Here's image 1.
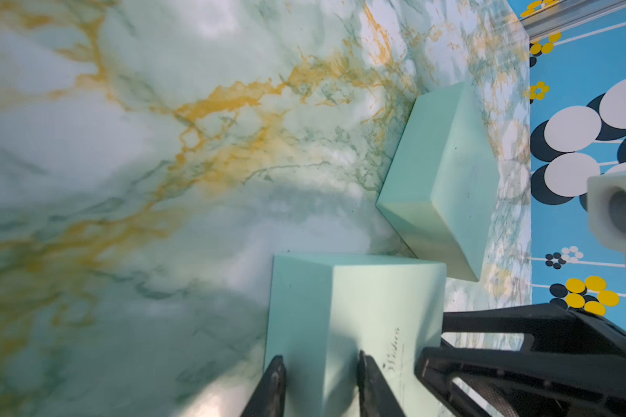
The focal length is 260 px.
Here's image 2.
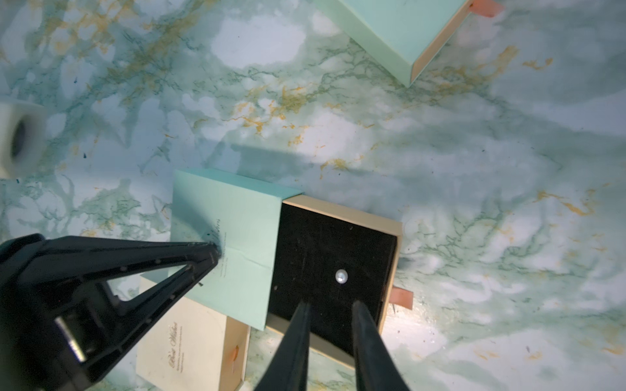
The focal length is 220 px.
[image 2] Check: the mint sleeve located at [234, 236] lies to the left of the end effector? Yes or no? Yes.
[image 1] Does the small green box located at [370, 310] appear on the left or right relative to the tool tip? For the small green box located at [370, 310], it's right.
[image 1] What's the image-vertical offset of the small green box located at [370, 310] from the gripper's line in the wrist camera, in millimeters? Jog 15 millimeters up.
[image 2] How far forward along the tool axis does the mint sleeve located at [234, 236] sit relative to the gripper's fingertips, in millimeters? 63 millimeters in the pointing direction.
